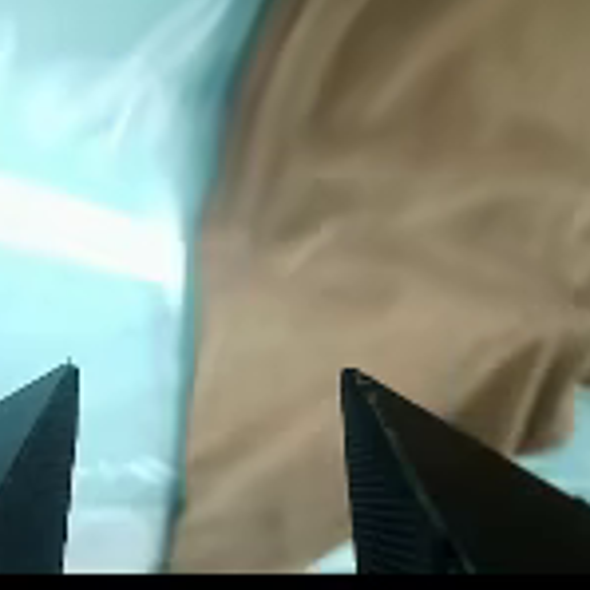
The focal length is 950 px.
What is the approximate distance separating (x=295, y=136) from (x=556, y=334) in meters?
0.18

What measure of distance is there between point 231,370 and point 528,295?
0.372 feet

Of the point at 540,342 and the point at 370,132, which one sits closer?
the point at 370,132

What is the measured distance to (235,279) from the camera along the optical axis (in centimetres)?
25.3

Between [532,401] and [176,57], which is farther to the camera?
[532,401]

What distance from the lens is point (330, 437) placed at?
13.43 inches

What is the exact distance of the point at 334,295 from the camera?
0.28 m

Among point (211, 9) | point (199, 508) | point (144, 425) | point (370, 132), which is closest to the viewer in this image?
point (211, 9)

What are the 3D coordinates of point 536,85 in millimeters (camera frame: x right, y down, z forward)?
(63, -55, 252)

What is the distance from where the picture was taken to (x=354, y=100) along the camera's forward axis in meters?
0.22

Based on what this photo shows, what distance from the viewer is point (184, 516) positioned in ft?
1.09

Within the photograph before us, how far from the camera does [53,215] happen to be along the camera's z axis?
21.0 centimetres

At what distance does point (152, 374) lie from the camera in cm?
26.7

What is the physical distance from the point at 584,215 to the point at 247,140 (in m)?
0.14

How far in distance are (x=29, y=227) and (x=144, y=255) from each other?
0.03 meters

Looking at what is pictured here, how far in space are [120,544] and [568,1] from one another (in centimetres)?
22.3

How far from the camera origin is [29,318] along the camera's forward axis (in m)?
0.23

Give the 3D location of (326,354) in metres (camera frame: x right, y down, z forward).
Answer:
(0.010, 0.018, 0.298)

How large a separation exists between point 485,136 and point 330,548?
221mm

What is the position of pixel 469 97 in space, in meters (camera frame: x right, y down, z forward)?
(0.044, -0.050, 0.242)

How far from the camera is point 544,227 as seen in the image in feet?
1.00

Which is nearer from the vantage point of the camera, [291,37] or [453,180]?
[291,37]

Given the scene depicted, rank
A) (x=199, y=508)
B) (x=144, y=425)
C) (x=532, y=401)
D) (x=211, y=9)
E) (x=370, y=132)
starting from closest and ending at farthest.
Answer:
(x=211, y=9)
(x=370, y=132)
(x=144, y=425)
(x=199, y=508)
(x=532, y=401)
